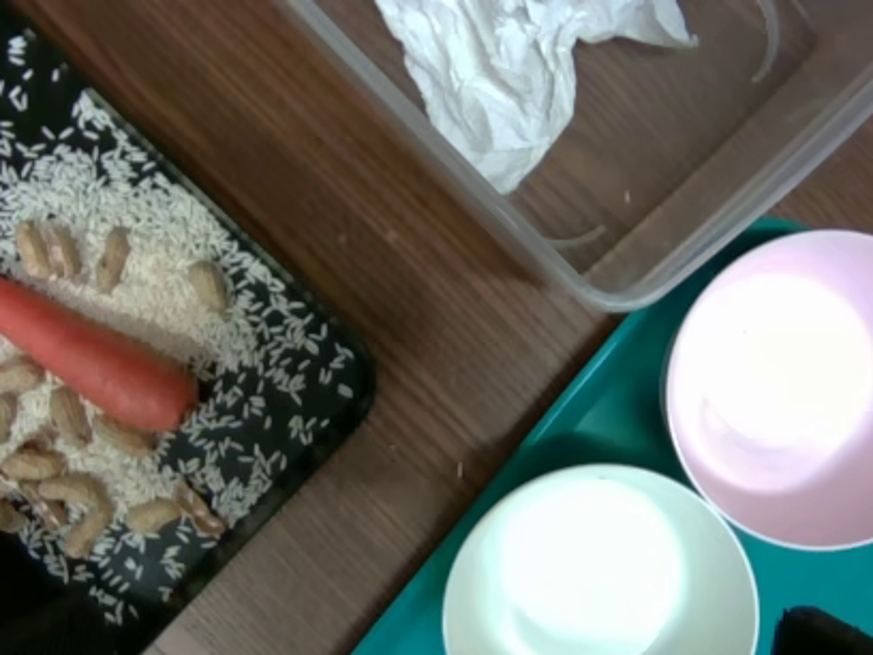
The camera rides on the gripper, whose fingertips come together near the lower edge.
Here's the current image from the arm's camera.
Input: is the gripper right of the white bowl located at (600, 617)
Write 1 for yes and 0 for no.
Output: 0
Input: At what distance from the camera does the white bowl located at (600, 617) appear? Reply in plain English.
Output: Relative to the camera, the white bowl located at (600, 617) sits at a depth of 29.9 centimetres.
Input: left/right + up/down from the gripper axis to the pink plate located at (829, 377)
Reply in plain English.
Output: To center the pink plate located at (829, 377) on the tool axis, the gripper moves 16.4 centimetres right and 5.3 centimetres down.
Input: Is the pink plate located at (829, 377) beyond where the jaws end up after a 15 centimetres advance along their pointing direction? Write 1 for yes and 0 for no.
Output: 1
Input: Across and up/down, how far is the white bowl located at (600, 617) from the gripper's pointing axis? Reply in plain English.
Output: The sideways and vertical offset from the gripper's axis to the white bowl located at (600, 617) is 6.8 centimetres right and 14.9 centimetres down.
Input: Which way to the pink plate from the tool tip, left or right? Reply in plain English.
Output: To reach the pink plate, the hand has to go right.
